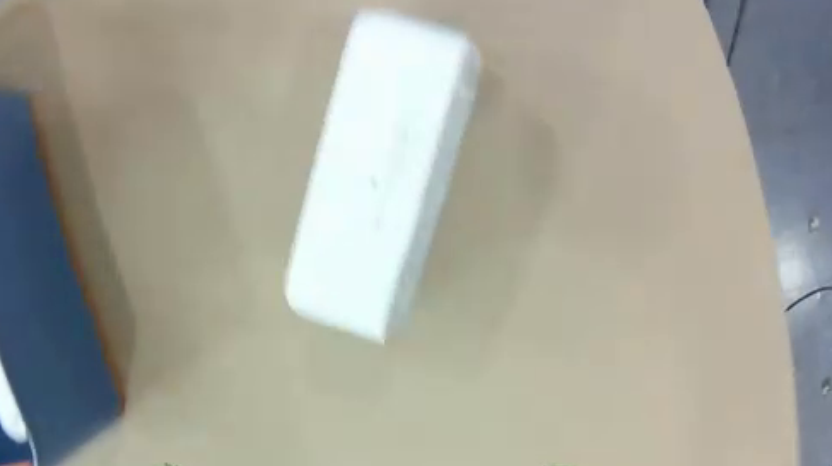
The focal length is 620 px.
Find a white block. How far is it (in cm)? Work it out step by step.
Position in the image: (385, 224)
Opposite edges: (338, 328), (423, 22)
Apparent span = sqrt((423 - 338)^2 + (328 - 22)^2) = 318 px
Real span ≈ 13.5 cm
Depth = focal length * real span / apparent span = 620 * 13.5 / 318 = 26.3 cm
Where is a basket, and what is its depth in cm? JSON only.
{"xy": [36, 296], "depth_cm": 36.2}
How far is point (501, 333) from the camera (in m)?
0.32
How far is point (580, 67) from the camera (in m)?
0.27
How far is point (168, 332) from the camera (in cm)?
38.9
